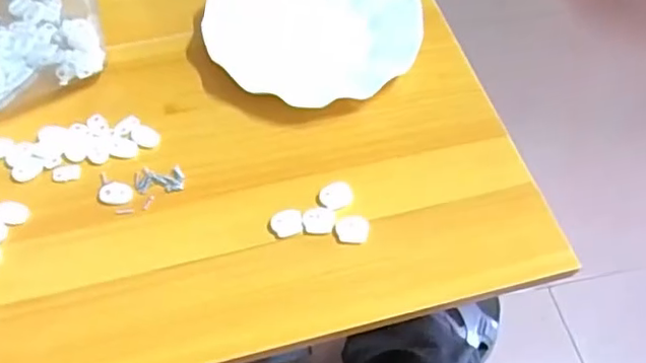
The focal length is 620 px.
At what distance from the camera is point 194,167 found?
0.47 metres

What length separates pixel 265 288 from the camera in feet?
1.41

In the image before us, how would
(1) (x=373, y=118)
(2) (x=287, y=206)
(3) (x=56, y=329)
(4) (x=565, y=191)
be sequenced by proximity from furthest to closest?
(4) (x=565, y=191)
(1) (x=373, y=118)
(2) (x=287, y=206)
(3) (x=56, y=329)

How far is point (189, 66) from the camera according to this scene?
1.743 ft

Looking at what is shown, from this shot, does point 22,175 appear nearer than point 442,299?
No

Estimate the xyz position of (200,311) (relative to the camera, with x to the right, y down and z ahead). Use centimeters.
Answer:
(-8.2, 8.8, 42.0)

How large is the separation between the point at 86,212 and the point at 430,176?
25.5 centimetres

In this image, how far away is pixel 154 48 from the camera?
54.7cm

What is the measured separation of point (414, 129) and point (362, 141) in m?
0.04

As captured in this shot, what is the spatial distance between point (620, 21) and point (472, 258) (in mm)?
1147

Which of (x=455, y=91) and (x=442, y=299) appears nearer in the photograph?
(x=442, y=299)

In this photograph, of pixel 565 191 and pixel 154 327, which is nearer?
pixel 154 327

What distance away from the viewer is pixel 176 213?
1.485 ft

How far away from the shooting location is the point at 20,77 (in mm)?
509

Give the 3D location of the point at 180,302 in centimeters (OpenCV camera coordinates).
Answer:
(-9.6, 8.2, 41.8)

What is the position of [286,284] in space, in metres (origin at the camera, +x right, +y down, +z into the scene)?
(-0.025, 0.071, 0.430)

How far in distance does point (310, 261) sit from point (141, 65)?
0.23 meters

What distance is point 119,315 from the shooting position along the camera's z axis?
1.345 ft

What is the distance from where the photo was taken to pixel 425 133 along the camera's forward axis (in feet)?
1.64

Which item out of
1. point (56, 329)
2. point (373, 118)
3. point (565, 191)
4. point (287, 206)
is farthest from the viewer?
point (565, 191)

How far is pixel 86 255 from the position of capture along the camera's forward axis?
1.427 feet

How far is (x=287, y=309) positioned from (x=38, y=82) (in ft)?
0.92

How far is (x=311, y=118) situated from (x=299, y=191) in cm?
7.2
